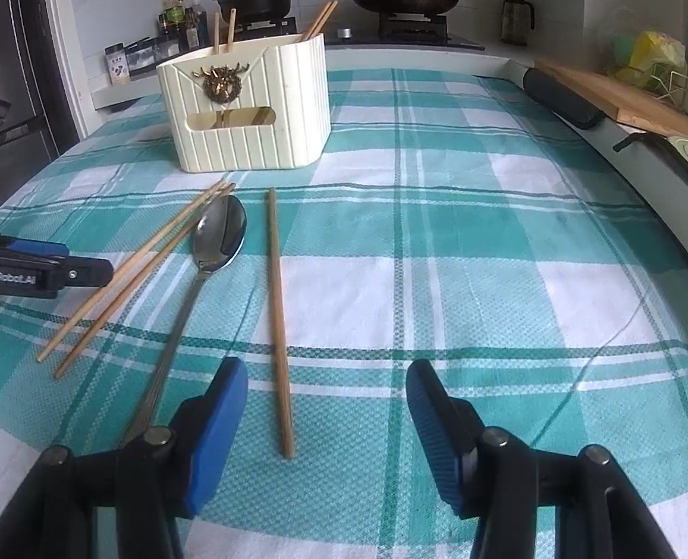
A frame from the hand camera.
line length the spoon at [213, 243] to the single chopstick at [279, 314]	0.081 metres
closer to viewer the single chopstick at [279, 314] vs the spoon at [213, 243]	The single chopstick
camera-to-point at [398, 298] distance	0.217 metres
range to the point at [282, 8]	0.820 metres
